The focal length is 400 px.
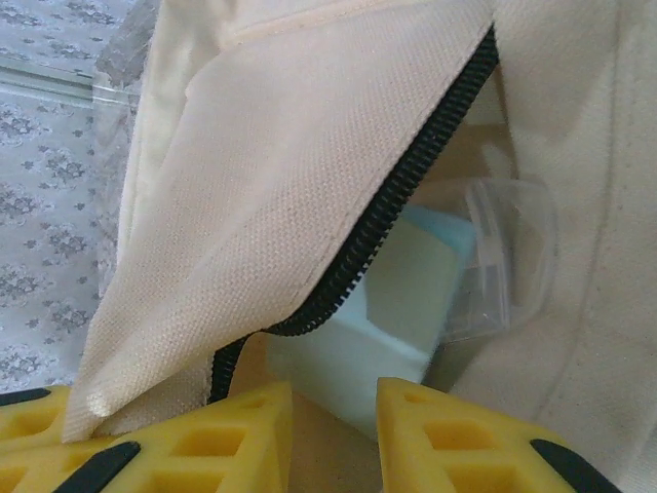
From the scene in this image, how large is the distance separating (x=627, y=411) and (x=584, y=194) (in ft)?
0.15

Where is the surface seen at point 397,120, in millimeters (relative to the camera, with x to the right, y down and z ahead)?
(13, -24, 76)

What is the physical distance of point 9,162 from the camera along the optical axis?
1.844 feet

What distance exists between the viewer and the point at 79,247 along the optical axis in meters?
0.62

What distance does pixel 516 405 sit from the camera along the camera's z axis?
0.10 meters

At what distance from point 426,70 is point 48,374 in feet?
2.30

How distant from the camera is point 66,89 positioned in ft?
1.96

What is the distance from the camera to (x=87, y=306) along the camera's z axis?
2.034 ft

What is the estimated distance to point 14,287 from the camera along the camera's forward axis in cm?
56.3

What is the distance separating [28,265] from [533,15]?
0.69 m

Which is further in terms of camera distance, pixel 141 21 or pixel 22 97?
pixel 22 97

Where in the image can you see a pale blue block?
(395, 298)

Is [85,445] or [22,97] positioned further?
[22,97]

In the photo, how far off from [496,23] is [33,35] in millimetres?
618

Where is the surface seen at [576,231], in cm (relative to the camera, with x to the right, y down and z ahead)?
(5.6, -0.3, 9.0)

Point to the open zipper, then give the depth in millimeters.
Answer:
(411, 175), 72 millimeters

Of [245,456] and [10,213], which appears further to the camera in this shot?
[10,213]

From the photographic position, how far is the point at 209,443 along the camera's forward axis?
72 millimetres

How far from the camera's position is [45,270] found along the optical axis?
58.7 centimetres
